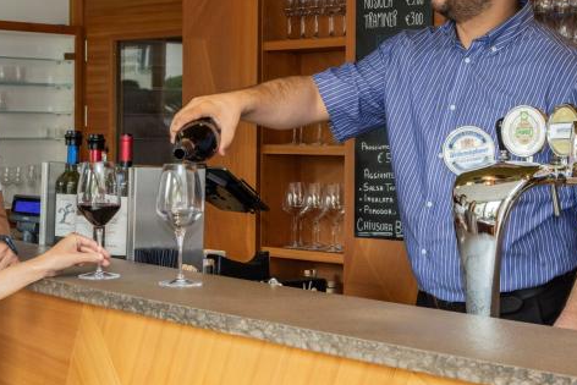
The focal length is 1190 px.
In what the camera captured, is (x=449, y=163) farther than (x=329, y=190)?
No

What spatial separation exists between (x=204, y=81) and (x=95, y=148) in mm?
3002

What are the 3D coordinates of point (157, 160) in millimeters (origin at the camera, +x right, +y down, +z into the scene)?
(-817, -198, 7351)

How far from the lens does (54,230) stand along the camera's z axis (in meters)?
2.97

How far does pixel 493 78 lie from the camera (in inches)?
108

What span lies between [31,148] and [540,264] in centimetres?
566

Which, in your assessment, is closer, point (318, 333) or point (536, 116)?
point (318, 333)

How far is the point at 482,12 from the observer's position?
278cm

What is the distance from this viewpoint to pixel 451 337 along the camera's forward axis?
1.76m

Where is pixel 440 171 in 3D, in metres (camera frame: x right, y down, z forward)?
(0.35, -0.05, 2.76)

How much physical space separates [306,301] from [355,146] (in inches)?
115

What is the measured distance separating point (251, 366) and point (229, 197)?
0.96 meters

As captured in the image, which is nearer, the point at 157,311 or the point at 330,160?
the point at 157,311

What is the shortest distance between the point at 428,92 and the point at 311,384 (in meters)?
1.15

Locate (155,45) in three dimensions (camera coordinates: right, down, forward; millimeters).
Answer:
(-839, -929, 7478)

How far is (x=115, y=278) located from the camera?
7.94 feet

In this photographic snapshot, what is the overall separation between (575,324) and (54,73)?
580 centimetres

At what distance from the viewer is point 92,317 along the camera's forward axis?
7.70 ft

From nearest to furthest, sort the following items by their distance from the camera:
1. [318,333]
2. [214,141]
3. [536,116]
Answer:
[318,333]
[536,116]
[214,141]

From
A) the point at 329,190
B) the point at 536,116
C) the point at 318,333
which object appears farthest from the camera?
the point at 329,190

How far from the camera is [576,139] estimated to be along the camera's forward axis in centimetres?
205

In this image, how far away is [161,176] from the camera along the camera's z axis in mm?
2284

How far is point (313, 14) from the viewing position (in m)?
5.36
